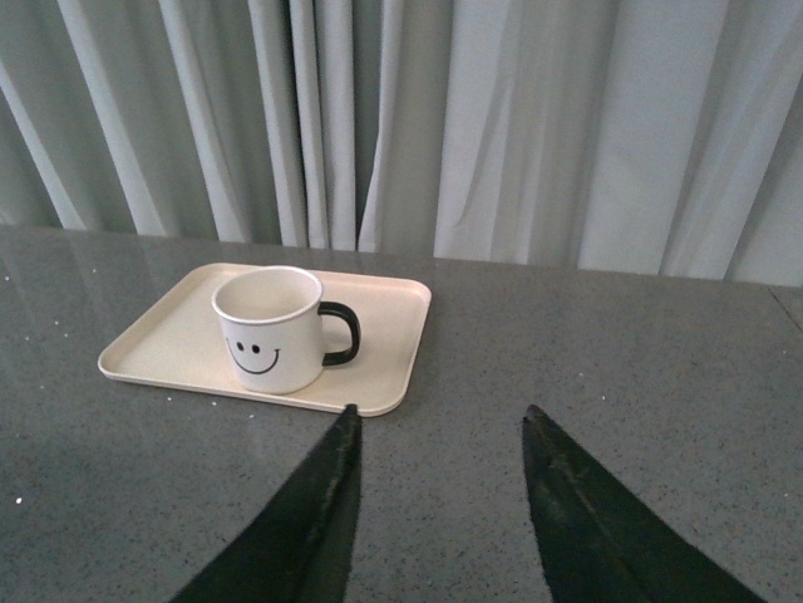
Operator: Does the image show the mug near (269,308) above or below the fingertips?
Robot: Above
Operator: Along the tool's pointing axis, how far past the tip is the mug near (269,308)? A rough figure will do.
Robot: Around 13 inches
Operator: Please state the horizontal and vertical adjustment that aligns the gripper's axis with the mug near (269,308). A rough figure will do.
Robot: Left by 5 inches, then down by 7 inches
